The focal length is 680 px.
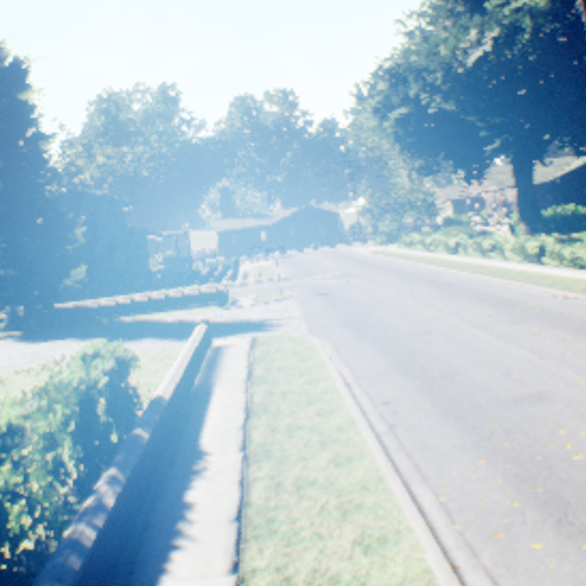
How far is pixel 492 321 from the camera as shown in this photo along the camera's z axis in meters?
22.0

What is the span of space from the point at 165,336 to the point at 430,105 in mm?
26152

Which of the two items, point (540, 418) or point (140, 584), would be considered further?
point (540, 418)

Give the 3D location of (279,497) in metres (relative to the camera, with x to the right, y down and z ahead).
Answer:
(-0.27, 2.55, 9.80)

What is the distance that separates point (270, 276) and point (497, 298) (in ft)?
87.1

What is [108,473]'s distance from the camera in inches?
353

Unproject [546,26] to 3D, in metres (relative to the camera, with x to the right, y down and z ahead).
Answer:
(13.87, -14.85, 37.83)

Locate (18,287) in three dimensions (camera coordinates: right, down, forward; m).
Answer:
(-14.29, -0.30, 34.51)

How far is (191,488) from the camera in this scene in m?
10.4

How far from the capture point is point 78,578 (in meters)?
6.63

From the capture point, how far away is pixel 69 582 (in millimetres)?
6405

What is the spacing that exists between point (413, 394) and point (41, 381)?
37.6 ft

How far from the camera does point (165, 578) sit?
790 cm

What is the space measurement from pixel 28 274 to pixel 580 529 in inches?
1209

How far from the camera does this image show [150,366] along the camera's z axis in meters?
21.0

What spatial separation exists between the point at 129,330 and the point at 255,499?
71.6 ft

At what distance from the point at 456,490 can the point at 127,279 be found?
168 ft

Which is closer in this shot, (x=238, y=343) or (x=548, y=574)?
(x=548, y=574)

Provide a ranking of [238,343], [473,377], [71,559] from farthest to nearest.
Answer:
[238,343]
[473,377]
[71,559]

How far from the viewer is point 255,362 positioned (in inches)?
758

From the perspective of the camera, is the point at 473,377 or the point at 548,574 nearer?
the point at 548,574

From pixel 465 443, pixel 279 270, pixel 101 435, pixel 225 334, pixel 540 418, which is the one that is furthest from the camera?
pixel 279 270

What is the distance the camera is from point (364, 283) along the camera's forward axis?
38.8m
